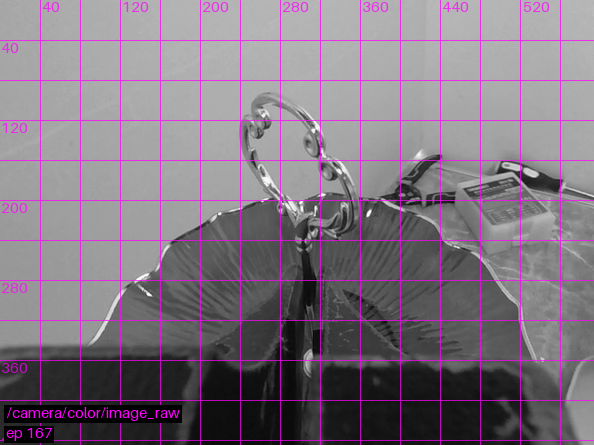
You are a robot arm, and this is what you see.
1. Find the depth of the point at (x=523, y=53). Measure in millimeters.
It's about 512 millimetres away.
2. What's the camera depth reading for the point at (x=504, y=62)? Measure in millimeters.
The point at (x=504, y=62) sits about 534 millimetres away.
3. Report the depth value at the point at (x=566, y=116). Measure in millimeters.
Maybe 523 millimetres.
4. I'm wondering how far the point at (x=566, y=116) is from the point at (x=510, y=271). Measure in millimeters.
Roughly 243 millimetres.
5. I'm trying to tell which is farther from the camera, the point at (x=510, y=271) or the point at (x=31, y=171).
My answer is the point at (x=510, y=271).
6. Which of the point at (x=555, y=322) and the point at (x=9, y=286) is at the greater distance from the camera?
The point at (x=555, y=322) is further.
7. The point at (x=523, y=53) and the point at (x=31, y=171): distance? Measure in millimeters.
Best guess: 567 millimetres.
